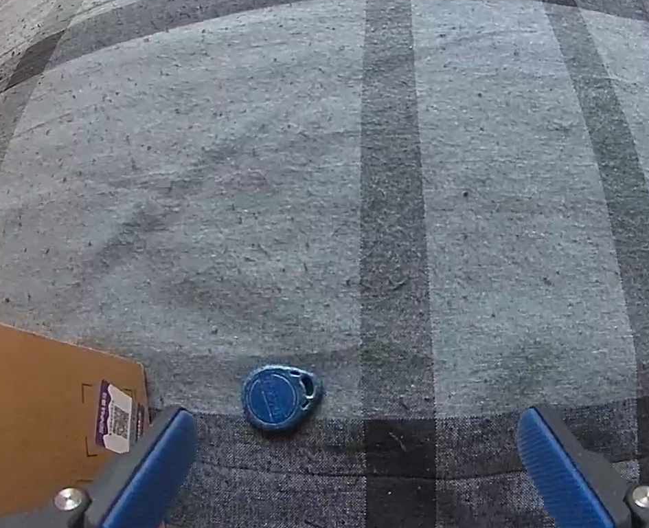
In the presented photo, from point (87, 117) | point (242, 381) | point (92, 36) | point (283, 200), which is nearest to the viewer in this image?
point (242, 381)

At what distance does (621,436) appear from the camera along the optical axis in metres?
0.134

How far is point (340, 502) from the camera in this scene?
14.8 centimetres

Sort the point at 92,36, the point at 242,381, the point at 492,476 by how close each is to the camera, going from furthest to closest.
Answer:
the point at 92,36 → the point at 242,381 → the point at 492,476

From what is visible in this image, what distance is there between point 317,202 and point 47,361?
0.424ft

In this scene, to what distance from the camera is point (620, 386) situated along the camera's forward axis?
0.140 metres

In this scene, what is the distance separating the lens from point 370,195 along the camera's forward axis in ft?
0.612

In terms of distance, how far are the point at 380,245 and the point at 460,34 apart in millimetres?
141

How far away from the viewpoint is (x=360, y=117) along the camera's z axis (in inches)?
7.92

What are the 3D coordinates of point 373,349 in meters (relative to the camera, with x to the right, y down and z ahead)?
(0.019, 0.034, 0.165)

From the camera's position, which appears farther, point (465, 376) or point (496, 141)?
point (496, 141)

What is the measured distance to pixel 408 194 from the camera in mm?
184

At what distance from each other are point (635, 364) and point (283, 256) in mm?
162

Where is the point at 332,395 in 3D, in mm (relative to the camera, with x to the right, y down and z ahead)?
(3, 52, 162)

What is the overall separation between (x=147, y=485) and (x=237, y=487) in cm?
9.2

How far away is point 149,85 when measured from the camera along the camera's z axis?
237mm

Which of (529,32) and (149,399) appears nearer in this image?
(149,399)

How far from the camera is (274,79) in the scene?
0.219 meters

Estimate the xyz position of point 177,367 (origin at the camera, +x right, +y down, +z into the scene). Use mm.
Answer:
(-66, 45, 177)

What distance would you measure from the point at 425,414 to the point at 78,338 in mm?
171

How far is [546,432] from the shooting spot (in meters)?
0.082

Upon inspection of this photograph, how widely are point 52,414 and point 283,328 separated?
0.322 feet

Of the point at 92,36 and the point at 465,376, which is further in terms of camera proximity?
the point at 92,36
